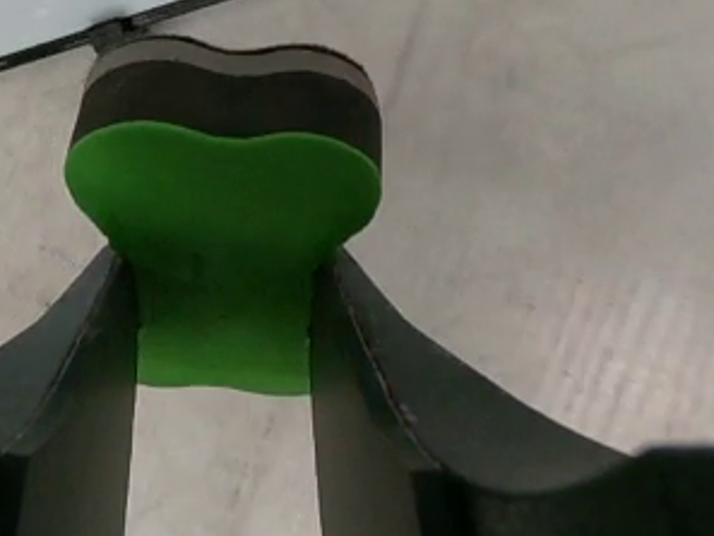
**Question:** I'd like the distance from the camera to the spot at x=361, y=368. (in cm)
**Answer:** 10

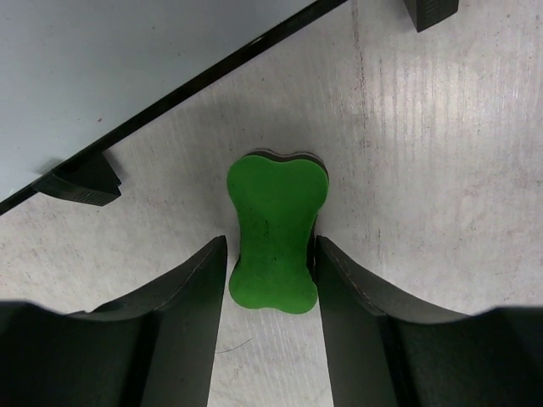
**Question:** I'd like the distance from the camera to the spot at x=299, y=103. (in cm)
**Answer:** 14

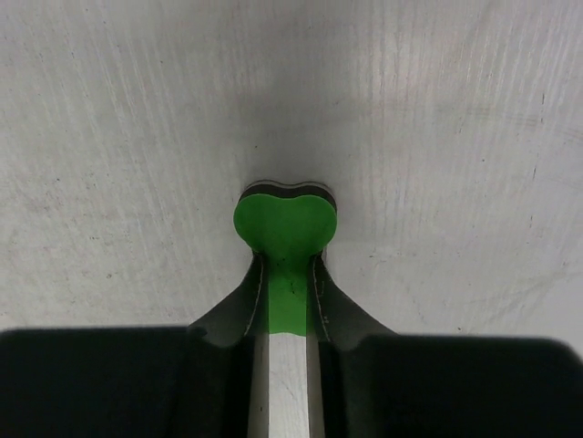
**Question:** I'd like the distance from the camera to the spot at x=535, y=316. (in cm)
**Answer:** 18

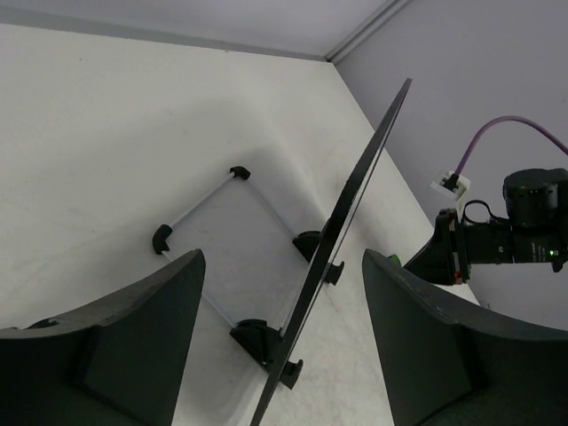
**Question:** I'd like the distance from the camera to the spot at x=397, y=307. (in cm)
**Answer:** 11

